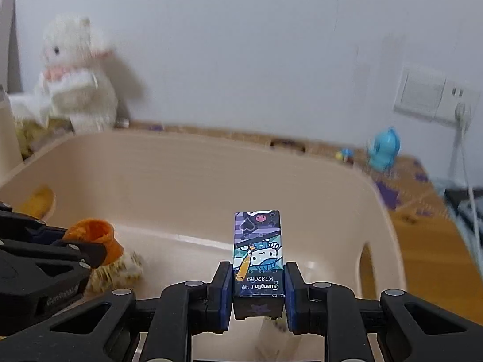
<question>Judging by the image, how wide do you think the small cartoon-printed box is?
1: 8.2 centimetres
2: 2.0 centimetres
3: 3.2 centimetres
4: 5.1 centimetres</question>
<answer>2</answer>
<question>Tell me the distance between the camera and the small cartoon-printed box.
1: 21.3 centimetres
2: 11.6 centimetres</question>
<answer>2</answer>
